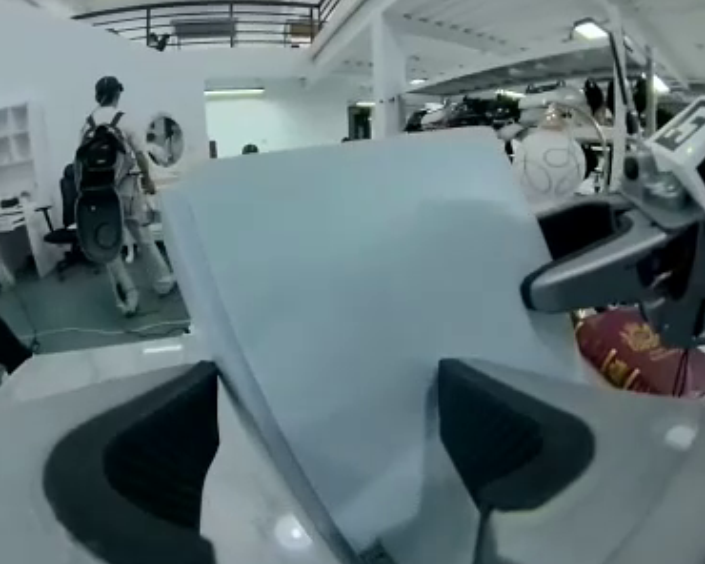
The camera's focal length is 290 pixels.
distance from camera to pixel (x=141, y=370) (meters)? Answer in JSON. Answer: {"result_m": 0.40}
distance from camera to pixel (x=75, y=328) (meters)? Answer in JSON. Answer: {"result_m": 1.56}
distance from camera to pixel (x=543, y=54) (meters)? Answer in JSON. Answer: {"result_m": 1.06}
